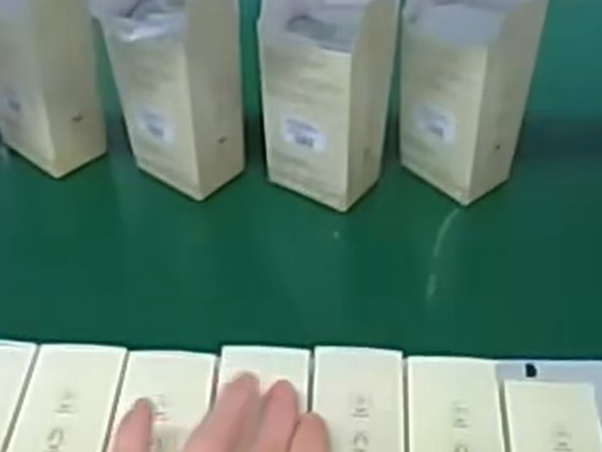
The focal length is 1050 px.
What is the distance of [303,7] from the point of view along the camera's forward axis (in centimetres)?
59.7

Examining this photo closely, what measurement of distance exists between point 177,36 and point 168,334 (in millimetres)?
244

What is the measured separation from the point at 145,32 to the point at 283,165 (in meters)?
0.12

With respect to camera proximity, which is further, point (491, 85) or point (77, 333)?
point (77, 333)

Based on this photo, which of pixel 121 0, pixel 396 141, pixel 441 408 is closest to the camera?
pixel 441 408

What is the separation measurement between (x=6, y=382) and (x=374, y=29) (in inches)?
10.63

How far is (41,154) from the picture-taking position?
25.76 inches

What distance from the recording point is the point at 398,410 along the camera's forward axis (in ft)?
1.49

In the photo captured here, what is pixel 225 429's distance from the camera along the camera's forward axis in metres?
0.42

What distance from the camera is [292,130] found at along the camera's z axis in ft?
2.05

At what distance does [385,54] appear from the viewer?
23.38 inches

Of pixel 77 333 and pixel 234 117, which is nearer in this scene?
pixel 234 117

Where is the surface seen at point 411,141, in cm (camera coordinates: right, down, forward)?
(6.8, -5.2, 65.1)

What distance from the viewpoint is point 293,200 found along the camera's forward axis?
65.7 cm

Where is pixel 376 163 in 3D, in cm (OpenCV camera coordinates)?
(4.6, -3.8, 64.5)

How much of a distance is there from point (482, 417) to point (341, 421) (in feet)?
0.20

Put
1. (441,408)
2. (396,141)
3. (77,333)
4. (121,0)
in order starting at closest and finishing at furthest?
(441,408) < (121,0) < (396,141) < (77,333)

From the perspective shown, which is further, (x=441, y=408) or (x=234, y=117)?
(x=234, y=117)

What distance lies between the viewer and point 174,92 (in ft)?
1.96

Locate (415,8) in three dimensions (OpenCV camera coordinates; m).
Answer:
(0.063, -0.120, 0.590)

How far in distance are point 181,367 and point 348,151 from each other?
7.64 inches

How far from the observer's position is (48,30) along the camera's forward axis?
618 mm

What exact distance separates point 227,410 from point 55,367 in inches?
3.68
